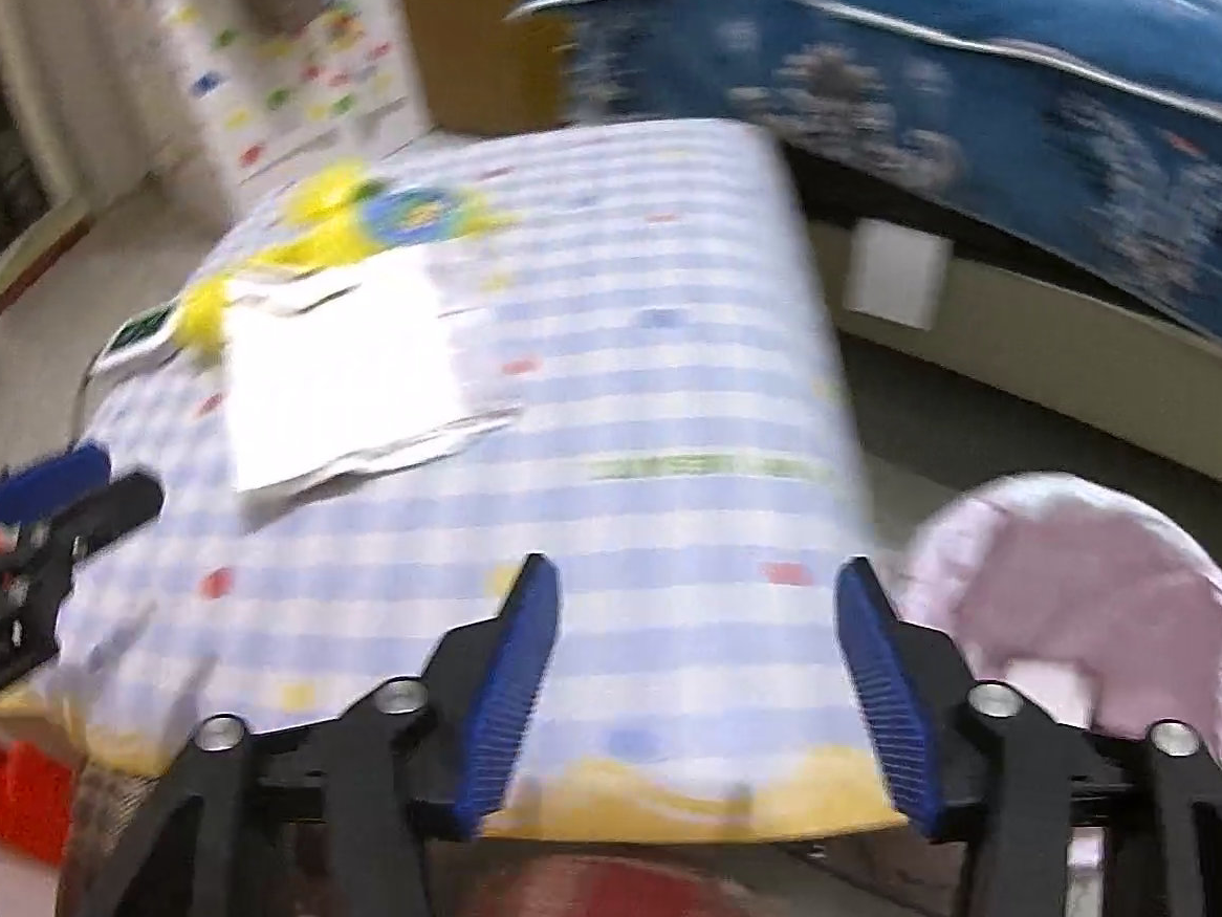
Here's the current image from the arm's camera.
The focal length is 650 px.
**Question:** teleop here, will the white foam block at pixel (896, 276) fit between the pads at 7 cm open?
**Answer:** Nope.

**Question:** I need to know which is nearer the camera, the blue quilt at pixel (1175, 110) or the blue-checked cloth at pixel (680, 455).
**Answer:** blue-checked cloth

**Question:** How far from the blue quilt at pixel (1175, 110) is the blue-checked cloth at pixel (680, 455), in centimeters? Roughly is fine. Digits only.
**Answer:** 44

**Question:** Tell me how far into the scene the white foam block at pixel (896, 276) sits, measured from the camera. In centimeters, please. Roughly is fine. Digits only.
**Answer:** 61

